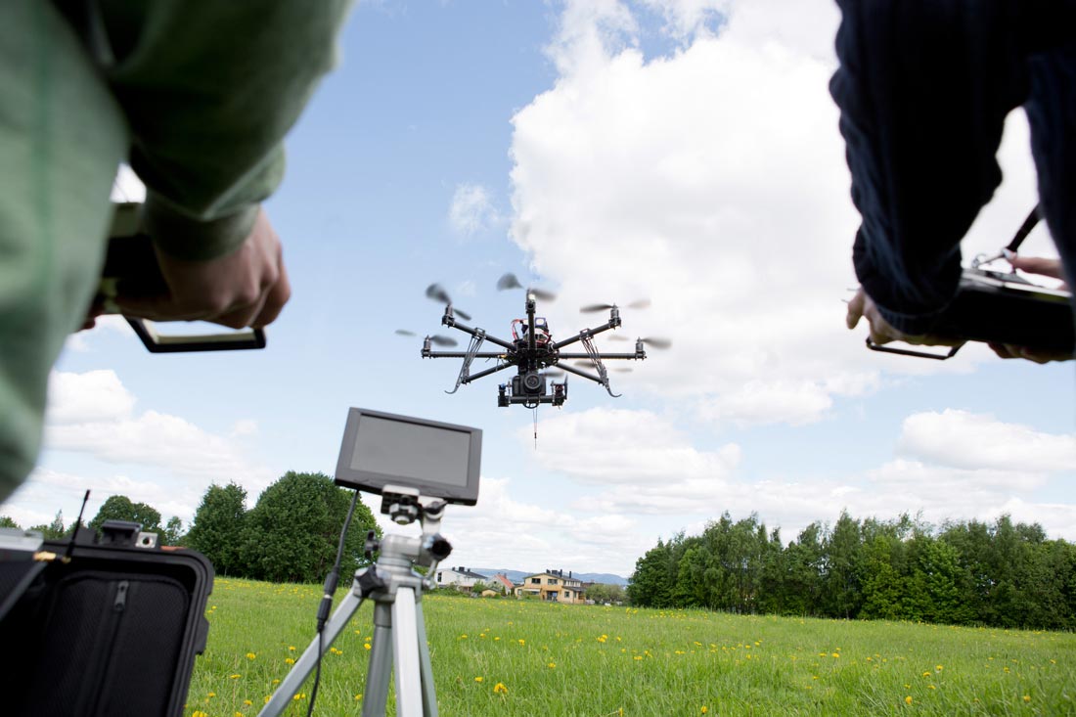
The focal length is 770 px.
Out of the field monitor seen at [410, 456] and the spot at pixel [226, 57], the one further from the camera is the field monitor seen at [410, 456].
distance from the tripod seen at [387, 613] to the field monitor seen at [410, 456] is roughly 232 millimetres
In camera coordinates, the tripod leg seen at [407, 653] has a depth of 996 millimetres.
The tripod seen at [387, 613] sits 1102 millimetres from the camera.
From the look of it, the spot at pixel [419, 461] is 1092 millimetres from the camera.
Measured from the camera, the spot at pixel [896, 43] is 503 millimetres away.
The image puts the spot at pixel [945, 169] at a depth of 520 millimetres.
